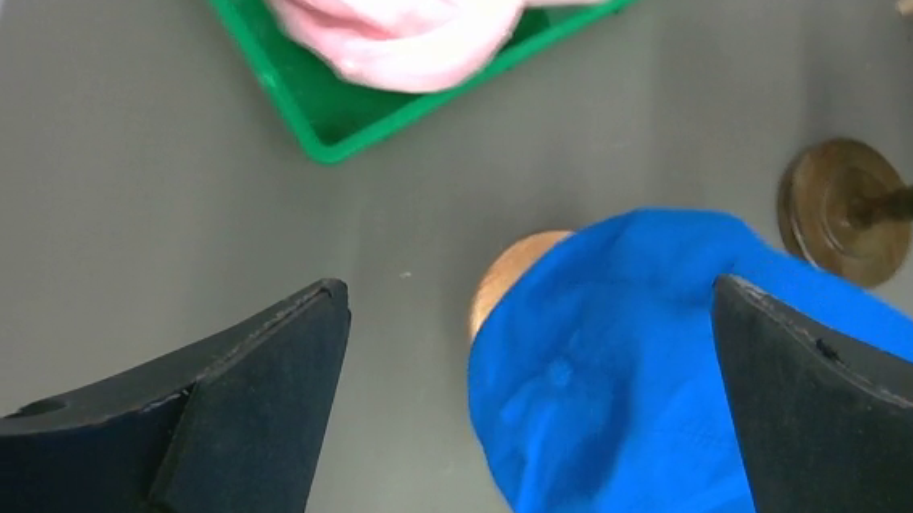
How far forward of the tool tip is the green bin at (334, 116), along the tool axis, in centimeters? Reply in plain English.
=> Counting only the direction the gripper points, the green bin at (334, 116) is ahead of the jaw tips by 29.5cm.
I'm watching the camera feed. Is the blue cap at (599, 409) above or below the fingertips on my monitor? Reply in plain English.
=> In the shot, the blue cap at (599, 409) is below the fingertips.
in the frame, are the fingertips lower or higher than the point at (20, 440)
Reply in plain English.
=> In the frame, the fingertips appear higher than the point at (20, 440).
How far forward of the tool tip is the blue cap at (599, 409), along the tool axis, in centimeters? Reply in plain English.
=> Counting only the direction the gripper points, the blue cap at (599, 409) is ahead of the jaw tips by 4.8cm.
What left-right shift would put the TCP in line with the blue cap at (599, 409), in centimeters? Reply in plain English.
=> The lateral move that lines the hand up with the blue cap at (599, 409) is 3.7cm right.
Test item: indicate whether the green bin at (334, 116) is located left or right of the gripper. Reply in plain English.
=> The green bin at (334, 116) is positioned to the gripper's left.
